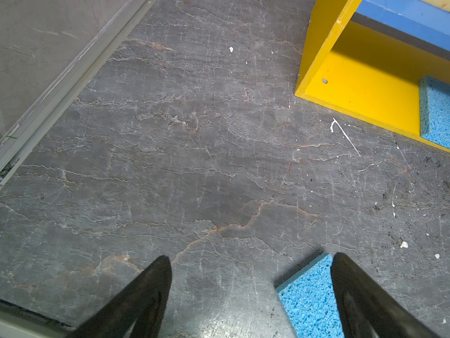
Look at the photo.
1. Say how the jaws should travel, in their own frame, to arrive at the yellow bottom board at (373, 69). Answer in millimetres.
Right by 223 millimetres / up by 72 millimetres / forward by 308 millimetres.
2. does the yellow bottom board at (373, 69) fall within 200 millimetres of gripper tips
Nope.
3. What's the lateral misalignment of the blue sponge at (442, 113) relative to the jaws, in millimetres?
Right by 326 millimetres.
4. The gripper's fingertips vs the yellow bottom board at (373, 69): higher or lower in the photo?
Lower.
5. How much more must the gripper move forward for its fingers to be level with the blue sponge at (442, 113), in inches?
9.9 inches.
